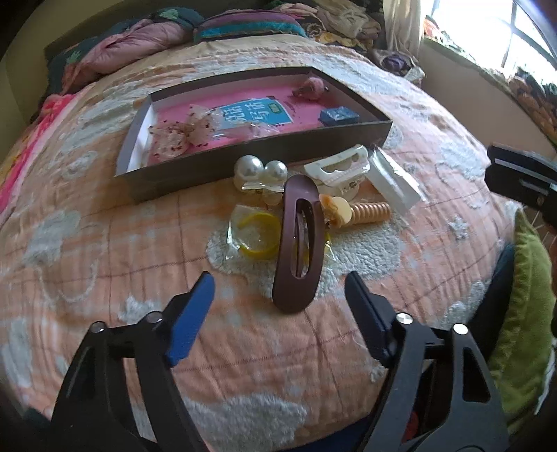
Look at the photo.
### How much farther off is the spot at pixel (324, 82) than the spot at pixel (346, 337)?
175mm.

### Taking depth into account, what's the distance between the spot at pixel (243, 201) and the spot at pixel (346, 337)?
137mm.

### I'd like the distance from the camera to the spot at pixel (243, 201).
184mm.

### Could you figure out which of the spot at pixel (180, 322) and the spot at pixel (267, 127) is farther away?
The spot at pixel (267, 127).

### What distance is the spot at pixel (414, 220) from the camera at?
183mm.

### So how far away from us is the spot at pixel (234, 357) in this picture?
120mm.

